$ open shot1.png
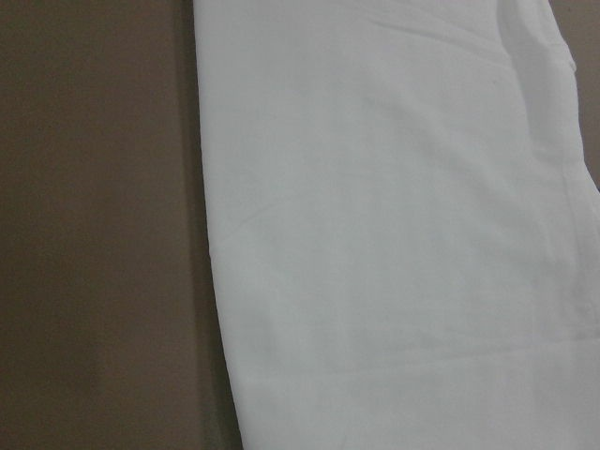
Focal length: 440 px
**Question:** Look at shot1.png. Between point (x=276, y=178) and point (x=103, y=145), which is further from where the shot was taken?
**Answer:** point (x=276, y=178)

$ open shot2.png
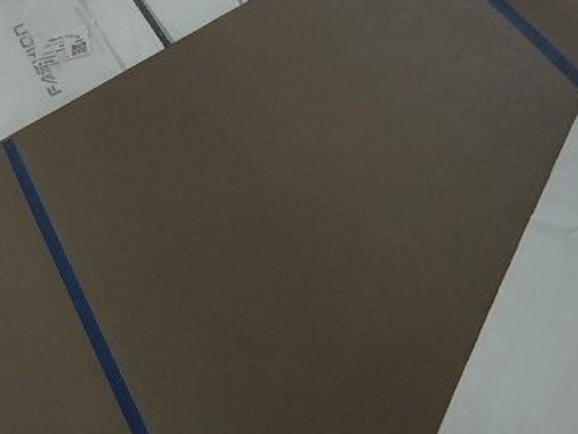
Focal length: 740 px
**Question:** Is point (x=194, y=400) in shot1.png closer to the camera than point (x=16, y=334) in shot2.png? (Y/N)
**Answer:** Y

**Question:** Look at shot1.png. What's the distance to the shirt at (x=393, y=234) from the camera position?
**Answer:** approximately 267 millimeters

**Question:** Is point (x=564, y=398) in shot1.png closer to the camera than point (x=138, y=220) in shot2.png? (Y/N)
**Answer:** Y

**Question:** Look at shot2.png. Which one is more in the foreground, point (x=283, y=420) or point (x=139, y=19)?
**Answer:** point (x=283, y=420)

